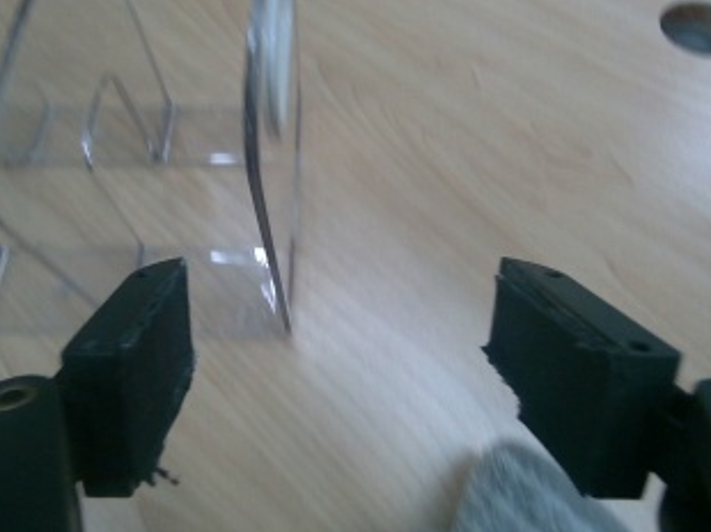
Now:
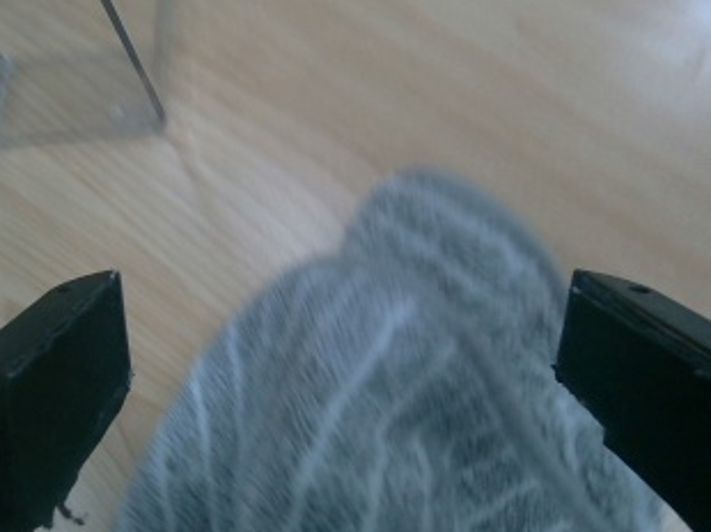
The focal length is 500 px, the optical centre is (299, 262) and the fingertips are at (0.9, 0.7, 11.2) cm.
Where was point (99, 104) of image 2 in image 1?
[230, 304]
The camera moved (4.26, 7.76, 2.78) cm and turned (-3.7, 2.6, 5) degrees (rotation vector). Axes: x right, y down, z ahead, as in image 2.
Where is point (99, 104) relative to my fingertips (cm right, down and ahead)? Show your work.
Same point in image 1: (230, 304)
Lens distortion: small
Corrected for the turn = (230, 304) rotated by (3.7, -2.6, -5) degrees = (210, 279)
Shift in y = 279 - 104 = 175 px
Pixels from centre = 279 - 262 = 17 px
Depth = (focal length * move down - pixels from centre * move ahead) / shift = (500 * 7.76 - 17 * 2.78) / 175 = (3880 - 47.26) / 175 = 3832.74 / 175 = 21.9 cm
Right of the camera = (x - centre x) * depth / focal length = (99 - 299) * 21.9 / 500 = -8.8 cm
Down from the camera = (y - centre y) * depth / focal length = (104 - 262) * 21.9 / 500 = -6.9 cm
From the fingertips = (right, down, depth) - fingertips = (-8.8, -6.9, 21.9) - (0.9, 0.7, 11.2) = (-9.7, -7.6, 10.7) cm
Would closing now pinch that exact spot? no
